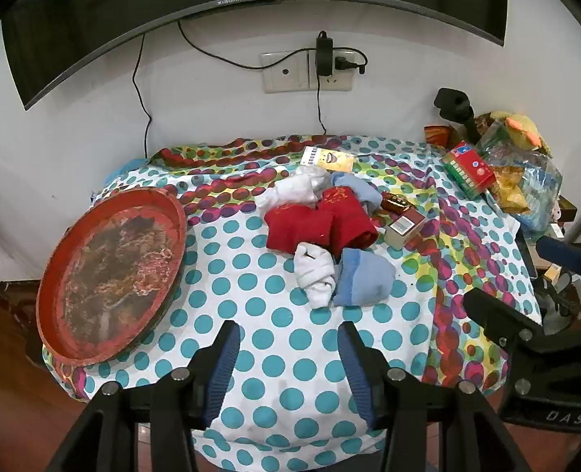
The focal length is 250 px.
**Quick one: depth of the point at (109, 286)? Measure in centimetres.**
Around 30.3 centimetres

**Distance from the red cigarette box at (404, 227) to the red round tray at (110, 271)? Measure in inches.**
Around 17.7 inches

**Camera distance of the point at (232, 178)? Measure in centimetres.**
Around 42.5 centimetres

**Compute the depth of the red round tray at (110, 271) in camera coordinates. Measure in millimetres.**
Around 321 millimetres

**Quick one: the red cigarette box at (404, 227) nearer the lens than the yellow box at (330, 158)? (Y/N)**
Y

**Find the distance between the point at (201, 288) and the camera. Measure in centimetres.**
Around 29.7 centimetres

